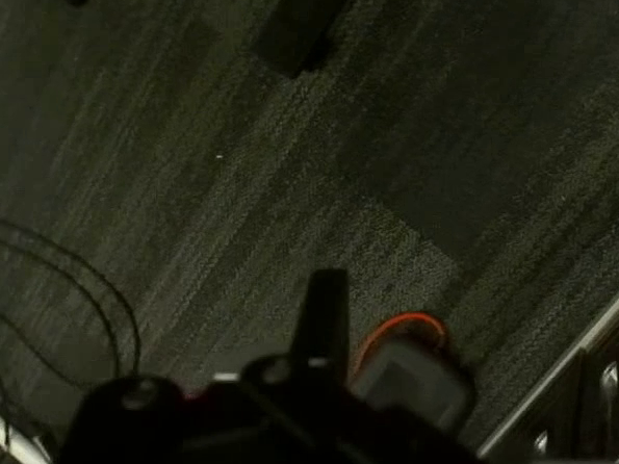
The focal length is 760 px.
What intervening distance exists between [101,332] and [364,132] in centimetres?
57.2

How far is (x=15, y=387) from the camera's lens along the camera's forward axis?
1.41 m

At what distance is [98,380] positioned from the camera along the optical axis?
1341mm

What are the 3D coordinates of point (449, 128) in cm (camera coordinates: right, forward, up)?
(18.8, 100.2, 13.9)

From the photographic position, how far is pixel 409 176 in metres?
1.04

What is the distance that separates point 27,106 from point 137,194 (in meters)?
0.23

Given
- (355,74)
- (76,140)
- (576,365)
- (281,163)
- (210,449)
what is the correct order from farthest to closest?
(76,140) > (281,163) > (355,74) > (576,365) > (210,449)

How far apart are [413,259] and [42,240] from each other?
62.1 centimetres

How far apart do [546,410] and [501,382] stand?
28.6cm

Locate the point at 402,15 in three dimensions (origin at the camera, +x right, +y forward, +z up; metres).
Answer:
(0.122, 0.984, 0.286)

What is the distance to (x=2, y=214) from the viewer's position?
1.32 m

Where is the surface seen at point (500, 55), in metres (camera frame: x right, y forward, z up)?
(0.246, 0.951, 0.227)

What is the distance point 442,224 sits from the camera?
104.2 cm

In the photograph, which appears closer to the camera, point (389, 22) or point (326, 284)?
point (326, 284)

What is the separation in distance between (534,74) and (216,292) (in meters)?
0.58

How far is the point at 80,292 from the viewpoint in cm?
130.8

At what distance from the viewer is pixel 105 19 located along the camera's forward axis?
1.15 metres

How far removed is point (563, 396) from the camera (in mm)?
770

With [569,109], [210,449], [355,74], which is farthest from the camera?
[355,74]

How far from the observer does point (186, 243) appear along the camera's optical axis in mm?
1206

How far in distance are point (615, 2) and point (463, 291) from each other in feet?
1.43

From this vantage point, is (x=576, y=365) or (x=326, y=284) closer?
(x=326, y=284)

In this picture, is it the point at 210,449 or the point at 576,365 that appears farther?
the point at 576,365
